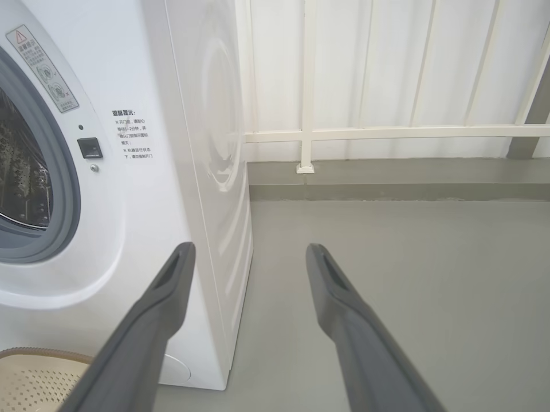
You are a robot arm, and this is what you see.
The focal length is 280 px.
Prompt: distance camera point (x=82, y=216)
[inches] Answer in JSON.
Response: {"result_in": 12.3}

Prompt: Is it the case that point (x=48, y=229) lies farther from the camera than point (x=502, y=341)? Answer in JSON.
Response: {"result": false}

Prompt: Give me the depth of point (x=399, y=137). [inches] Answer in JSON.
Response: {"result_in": 41.6}

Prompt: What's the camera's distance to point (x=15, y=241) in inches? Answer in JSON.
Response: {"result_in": 14.5}

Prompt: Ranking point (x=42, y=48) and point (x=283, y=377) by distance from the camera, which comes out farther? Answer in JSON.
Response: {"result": "point (x=283, y=377)"}

